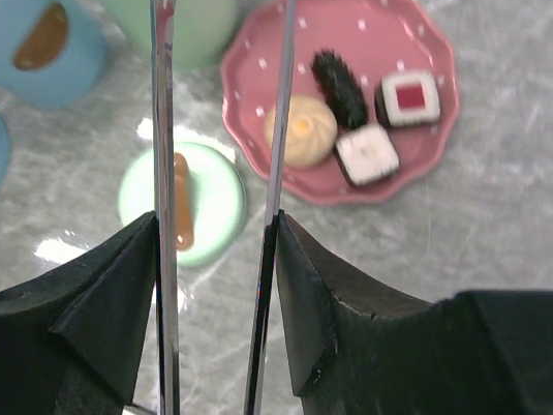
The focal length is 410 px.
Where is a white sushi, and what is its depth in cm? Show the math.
Location: (367, 154)
Endpoints: (340, 166), (391, 143)
Size in pixels = sqrt((391 - 340)**2 + (166 - 143)**2) = 56 px
True size ~ 4.3 cm
Distance = focal length * true size / size in pixels = 410 * 4.3 / 56 = 31.5 cm
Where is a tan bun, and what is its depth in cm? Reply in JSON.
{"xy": [301, 130], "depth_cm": 31.5}
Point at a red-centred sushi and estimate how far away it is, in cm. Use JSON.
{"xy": [408, 97], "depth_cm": 32.1}
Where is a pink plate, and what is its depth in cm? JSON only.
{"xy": [253, 40], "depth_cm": 36.1}
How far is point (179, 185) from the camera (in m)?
0.319
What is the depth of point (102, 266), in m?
0.094
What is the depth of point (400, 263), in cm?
33.7
